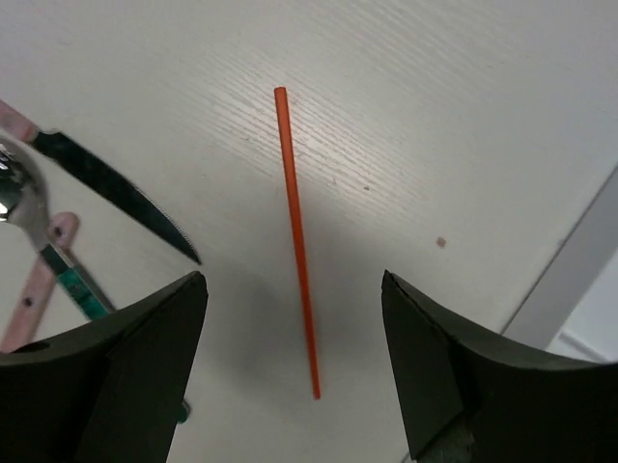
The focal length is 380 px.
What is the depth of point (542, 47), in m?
0.211
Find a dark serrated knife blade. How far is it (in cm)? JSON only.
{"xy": [117, 198], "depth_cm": 21.9}
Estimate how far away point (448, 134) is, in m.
0.217
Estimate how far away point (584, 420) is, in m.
0.045
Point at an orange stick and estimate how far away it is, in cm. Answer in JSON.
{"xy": [297, 242], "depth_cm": 22.4}
